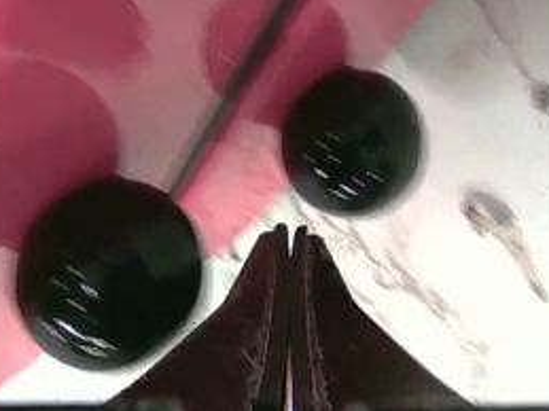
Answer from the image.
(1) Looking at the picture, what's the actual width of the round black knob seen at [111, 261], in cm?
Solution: Approximately 2.9 cm.
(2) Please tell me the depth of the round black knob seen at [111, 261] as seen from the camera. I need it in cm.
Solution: Approximately 12.4 cm.
